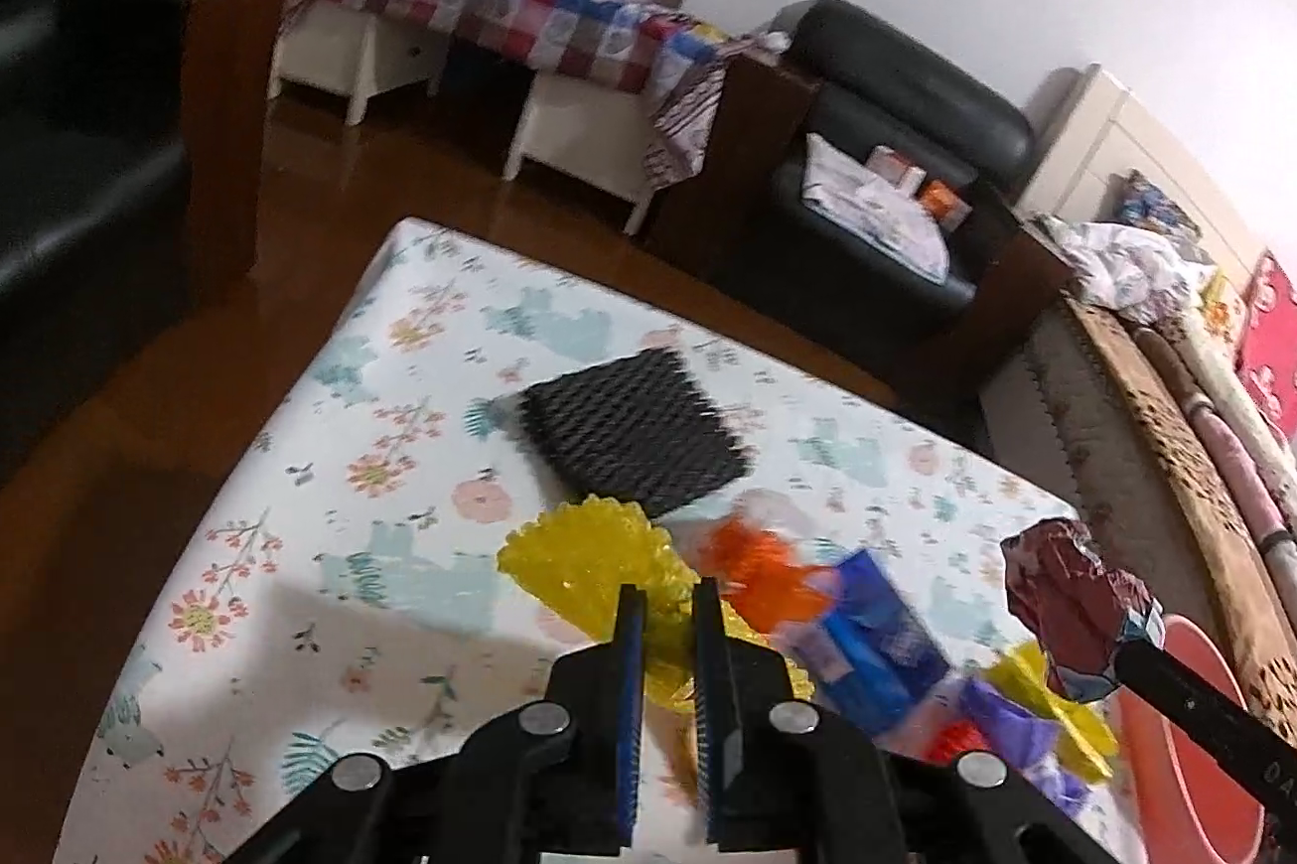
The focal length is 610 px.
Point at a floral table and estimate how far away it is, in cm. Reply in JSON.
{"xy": [289, 504], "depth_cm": 19.0}
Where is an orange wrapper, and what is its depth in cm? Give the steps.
Location: (760, 570)
Endpoints: (708, 540), (816, 618)
Apparent size = √((816 - 708)² + (618 - 540)²) = 133 px
Actual size ≈ 4.9 cm
Depth = focal length · actual size / apparent size = 610 · 4.9 / 133 = 22.5 cm
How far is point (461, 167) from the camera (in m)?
1.393
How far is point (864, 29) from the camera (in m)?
1.385
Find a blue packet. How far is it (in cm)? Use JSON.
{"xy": [879, 634], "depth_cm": 23.3}
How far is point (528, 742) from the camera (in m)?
0.071
